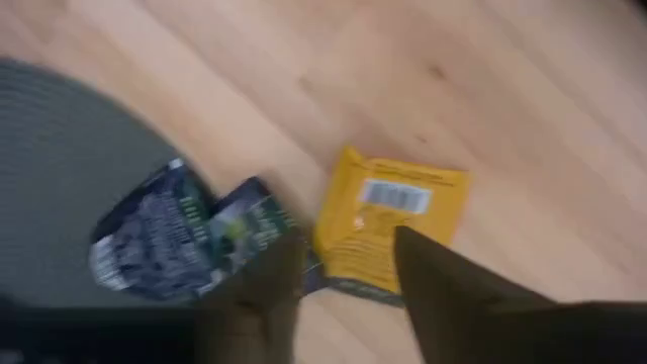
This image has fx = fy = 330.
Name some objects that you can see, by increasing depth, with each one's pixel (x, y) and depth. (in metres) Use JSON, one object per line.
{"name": "yellow packet", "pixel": [367, 198], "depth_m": 0.154}
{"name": "dark green packet", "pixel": [244, 222], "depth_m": 0.161}
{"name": "dark blue packet", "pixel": [156, 243], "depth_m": 0.163}
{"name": "gray round placemat", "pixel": [69, 153], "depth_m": 0.177}

